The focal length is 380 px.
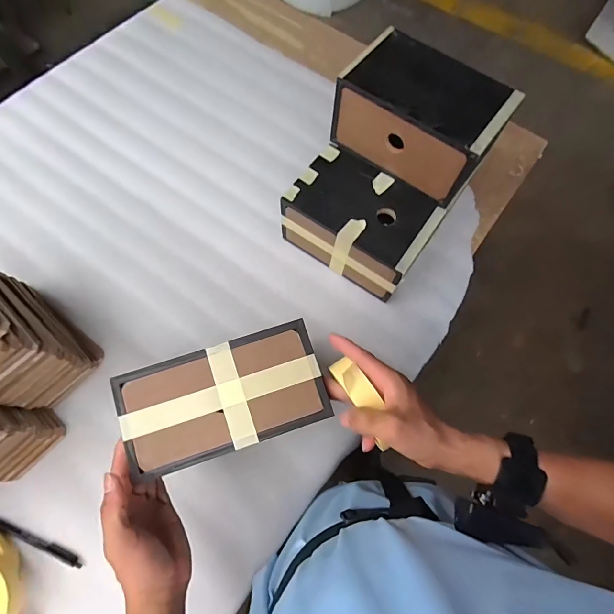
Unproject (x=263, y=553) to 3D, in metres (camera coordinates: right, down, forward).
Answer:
(-0.056, 0.317, 0.485)

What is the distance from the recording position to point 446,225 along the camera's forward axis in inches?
25.50

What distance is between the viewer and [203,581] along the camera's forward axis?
46.0cm

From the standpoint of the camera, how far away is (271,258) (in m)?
0.641

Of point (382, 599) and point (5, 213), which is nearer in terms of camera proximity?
point (382, 599)

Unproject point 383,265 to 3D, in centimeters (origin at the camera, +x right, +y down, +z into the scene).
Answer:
(11.1, -6.0, 54.3)

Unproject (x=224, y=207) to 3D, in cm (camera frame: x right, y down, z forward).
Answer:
(-14.9, -17.9, 67.5)

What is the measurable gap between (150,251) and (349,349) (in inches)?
15.77

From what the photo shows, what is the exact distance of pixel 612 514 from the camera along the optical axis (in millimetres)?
302

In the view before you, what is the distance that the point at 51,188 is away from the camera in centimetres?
66.0

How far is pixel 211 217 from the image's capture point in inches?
26.21

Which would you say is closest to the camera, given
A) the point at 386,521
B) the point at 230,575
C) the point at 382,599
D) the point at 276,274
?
the point at 382,599

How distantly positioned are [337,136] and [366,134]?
0.053m

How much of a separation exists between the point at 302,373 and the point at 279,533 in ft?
0.804

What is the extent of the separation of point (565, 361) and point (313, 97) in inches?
52.05

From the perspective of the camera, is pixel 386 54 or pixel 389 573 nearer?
pixel 389 573

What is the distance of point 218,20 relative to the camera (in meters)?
0.854

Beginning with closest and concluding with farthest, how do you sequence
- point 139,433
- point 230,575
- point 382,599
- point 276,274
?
point 382,599 → point 139,433 → point 230,575 → point 276,274

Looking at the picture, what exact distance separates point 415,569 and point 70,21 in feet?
8.280

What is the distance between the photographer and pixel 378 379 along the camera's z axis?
14.97 inches

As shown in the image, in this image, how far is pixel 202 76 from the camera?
31.39 inches

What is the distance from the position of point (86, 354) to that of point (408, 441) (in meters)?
0.470

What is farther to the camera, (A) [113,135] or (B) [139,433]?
(A) [113,135]
